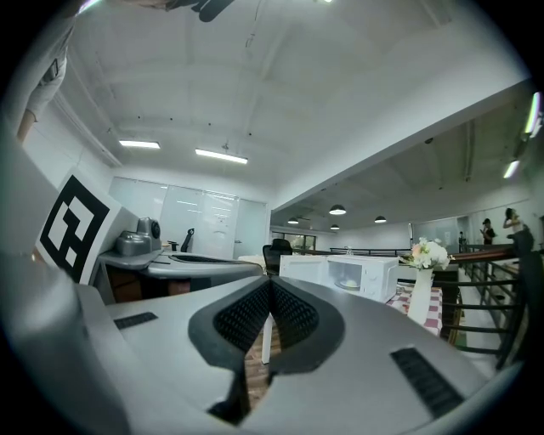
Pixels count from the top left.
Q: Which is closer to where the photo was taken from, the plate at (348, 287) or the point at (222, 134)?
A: plate at (348, 287)
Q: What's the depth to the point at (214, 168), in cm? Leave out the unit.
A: 376.3
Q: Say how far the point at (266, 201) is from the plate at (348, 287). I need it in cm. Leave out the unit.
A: 370.0
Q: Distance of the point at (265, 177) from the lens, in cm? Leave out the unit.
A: 431.3
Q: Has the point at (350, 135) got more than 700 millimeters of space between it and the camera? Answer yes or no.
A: Yes
